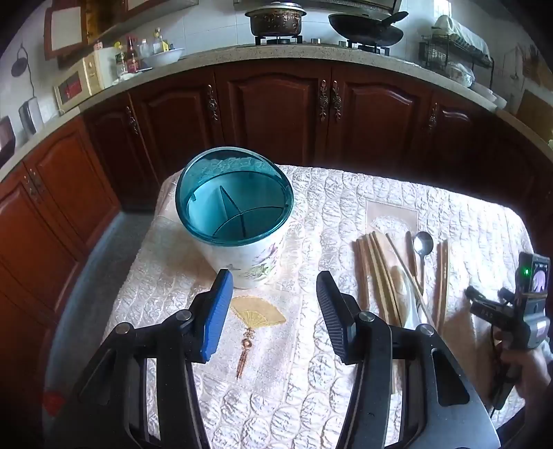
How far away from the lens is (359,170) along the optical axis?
2.661ft

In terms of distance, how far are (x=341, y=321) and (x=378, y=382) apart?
0.110 feet

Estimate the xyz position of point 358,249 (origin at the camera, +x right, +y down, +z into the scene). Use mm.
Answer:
(127, 35, 299)

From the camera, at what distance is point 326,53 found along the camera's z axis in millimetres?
488

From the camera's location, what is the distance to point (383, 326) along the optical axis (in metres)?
0.068

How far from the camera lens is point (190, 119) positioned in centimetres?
71.4

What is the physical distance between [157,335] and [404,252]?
0.335 meters

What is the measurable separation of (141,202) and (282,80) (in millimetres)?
1003

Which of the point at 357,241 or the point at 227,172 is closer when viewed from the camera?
the point at 227,172

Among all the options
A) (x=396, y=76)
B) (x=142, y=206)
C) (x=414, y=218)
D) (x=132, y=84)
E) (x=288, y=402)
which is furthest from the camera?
(x=142, y=206)

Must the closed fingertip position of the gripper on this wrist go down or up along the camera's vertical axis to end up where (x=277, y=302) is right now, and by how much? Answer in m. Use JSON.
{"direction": "down", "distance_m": 0.059}

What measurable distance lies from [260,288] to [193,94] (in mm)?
732

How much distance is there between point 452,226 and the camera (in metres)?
0.293

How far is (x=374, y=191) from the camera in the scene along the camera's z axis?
0.329 metres

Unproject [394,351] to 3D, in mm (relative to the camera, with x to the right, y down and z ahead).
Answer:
(46, 48, 62)

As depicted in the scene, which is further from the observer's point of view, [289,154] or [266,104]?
[289,154]

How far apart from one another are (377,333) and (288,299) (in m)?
0.198

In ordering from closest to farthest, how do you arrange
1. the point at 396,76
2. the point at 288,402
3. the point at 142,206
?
the point at 288,402 → the point at 396,76 → the point at 142,206

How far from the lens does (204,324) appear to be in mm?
75

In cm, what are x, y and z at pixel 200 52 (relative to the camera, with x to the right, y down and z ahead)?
(-43.2, -103.2, 89.5)

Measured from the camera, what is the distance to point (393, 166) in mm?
768

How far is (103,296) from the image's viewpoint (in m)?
0.780

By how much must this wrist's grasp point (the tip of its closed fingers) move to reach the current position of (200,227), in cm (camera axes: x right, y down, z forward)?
(-8.0, -3.3, 9.5)

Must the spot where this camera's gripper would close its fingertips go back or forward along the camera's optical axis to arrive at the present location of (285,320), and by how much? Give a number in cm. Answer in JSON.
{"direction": "forward", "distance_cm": 10.4}

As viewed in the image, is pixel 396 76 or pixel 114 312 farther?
pixel 396 76

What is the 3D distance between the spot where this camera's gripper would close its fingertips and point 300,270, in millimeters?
161

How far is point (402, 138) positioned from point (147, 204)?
1.328 m
